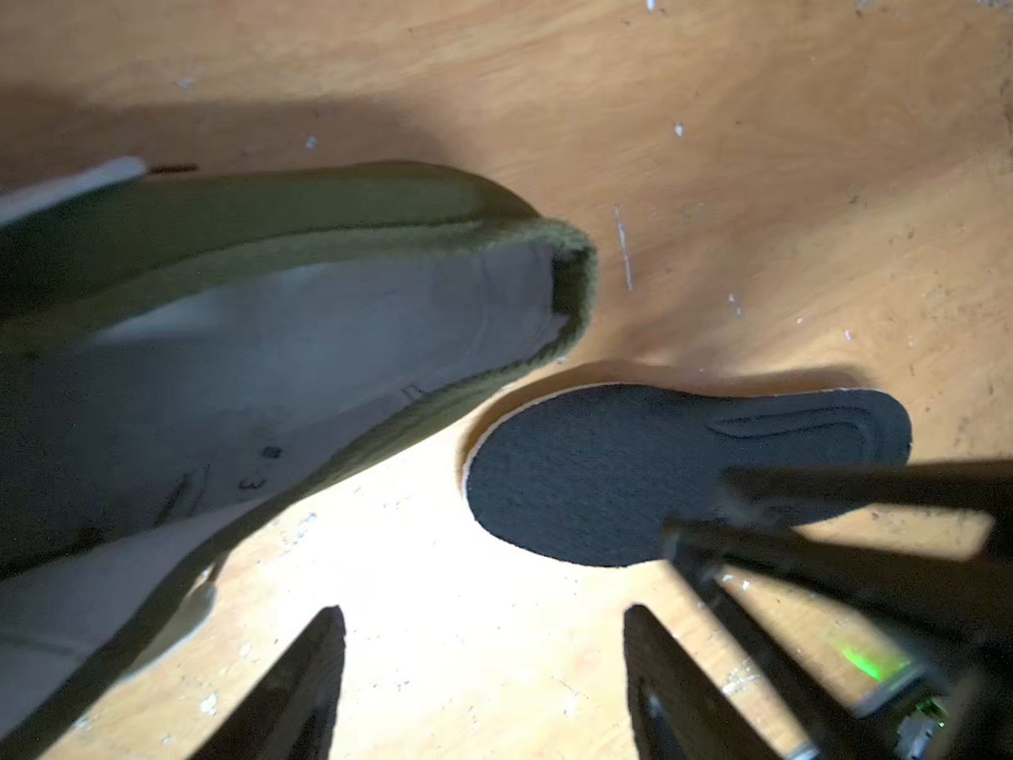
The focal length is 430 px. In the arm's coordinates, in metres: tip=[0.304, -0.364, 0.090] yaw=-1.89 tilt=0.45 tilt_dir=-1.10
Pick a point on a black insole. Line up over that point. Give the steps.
Black insole: pixel (609, 457)
Spot straight below the gripper: (410, 491)
Error right in the image ≈ 0.085 m
Error up in the image ≈ 0.006 m
Image right, in the arm's axes = (cos(yaw), sin(yaw)) = (cos(-1.89), sin(-1.89)) = (-0.314, -0.949)
Image up, in the arm's axes = (-sin(yaw), cos(yaw)) = (0.949, -0.314)
Move = error right × image right + error up × image up = 0.085 × (-0.314, -0.949) + 0.006 × (0.949, -0.314) = (-0.021, -0.083) m
New position = tip + move = (0.304, -0.364) + (-0.021, -0.083) = (0.283, -0.447) m
Length of the move = √((-0.021)² + (-0.083)²) = 0.086 m
Lined up already (within 0.02 m)? 0.086 ≥ 0.02, so no
